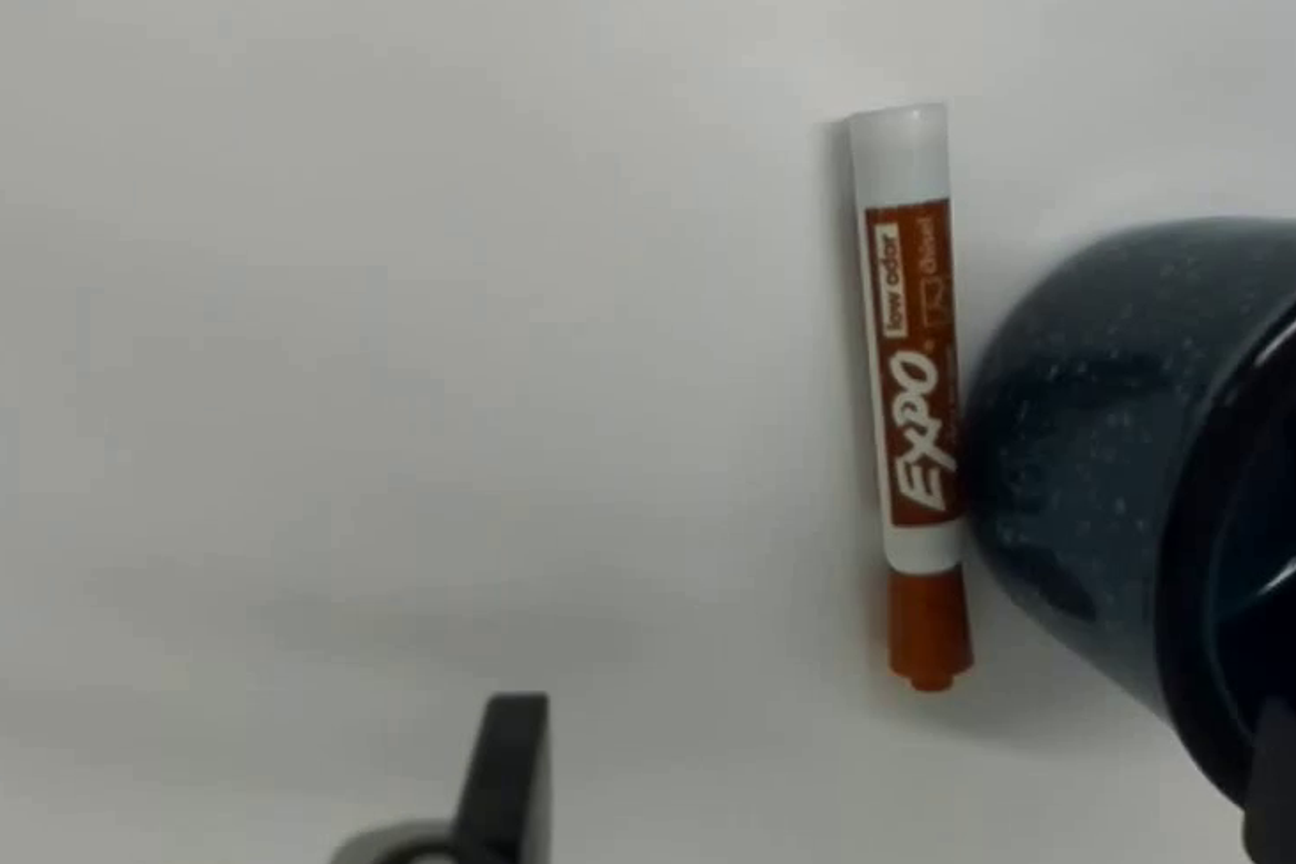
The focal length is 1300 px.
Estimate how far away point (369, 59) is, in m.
0.245
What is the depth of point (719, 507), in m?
0.285
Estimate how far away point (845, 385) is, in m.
0.280
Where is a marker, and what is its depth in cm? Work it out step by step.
Pixel: (898, 137)
Edge pixels: (895, 108), (942, 689)
Apparent size = √((942 − 895)² + (689 − 108)²) = 583 px
Actual size ≈ 12.3 cm
Distance from the camera = focal length × actual size / apparent size = 1300 × 12.3 / 583 = 27.4 cm
